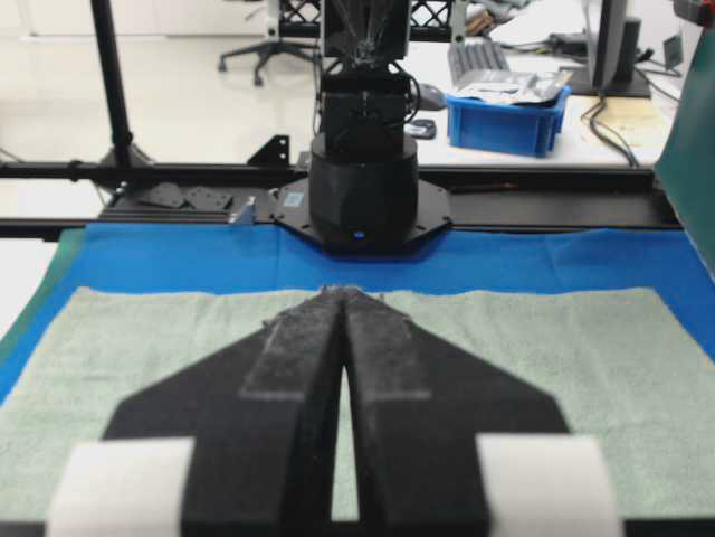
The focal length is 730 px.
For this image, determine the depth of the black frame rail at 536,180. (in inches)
Approximately 30.5 in.
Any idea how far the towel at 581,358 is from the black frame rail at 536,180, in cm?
Close to 30.7 cm.
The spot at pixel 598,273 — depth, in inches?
Approximately 24.3 in.
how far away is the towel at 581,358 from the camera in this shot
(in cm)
Its depth is about 51.5 cm.
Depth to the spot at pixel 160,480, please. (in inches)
Close to 3.0 in.
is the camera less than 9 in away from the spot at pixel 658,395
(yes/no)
No.
